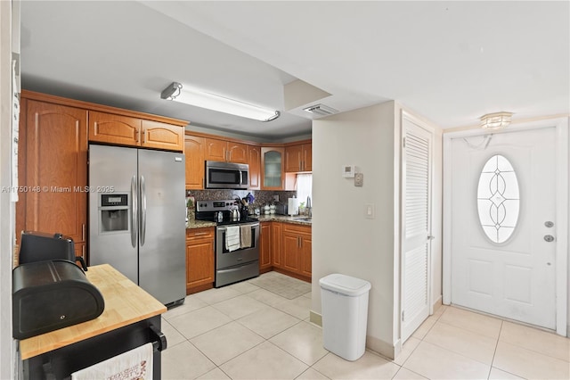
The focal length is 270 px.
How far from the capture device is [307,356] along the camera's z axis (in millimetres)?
2258

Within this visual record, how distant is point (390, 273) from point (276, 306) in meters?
1.54

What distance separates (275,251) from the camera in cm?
454

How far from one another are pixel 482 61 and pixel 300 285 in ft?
10.8

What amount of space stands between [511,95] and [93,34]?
300 cm

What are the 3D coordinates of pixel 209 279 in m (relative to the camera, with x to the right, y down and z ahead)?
(-1.03, 1.23, 3.74)

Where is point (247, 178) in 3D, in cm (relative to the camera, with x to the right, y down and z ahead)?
(-62, -18, 450)

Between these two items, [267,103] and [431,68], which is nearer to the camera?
[431,68]

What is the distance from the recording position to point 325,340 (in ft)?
7.72

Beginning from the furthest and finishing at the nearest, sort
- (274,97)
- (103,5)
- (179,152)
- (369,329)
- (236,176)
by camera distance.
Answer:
(236,176)
(179,152)
(274,97)
(369,329)
(103,5)

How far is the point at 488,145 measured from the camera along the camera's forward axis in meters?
3.01

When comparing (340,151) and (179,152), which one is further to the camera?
(179,152)

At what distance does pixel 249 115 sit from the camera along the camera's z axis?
3.23m

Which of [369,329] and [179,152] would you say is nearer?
[369,329]

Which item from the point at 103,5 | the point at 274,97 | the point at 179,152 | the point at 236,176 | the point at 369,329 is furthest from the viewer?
the point at 236,176

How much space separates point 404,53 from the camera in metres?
1.48

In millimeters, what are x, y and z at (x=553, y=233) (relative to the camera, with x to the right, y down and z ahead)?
(2616, 421, 2658)

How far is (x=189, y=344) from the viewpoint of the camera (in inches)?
95.7

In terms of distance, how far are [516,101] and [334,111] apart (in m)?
1.49

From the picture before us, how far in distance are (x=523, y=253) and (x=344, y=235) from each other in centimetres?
193

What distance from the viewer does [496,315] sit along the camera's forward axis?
9.64 feet

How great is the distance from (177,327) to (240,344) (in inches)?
29.0

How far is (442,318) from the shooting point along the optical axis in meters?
2.89
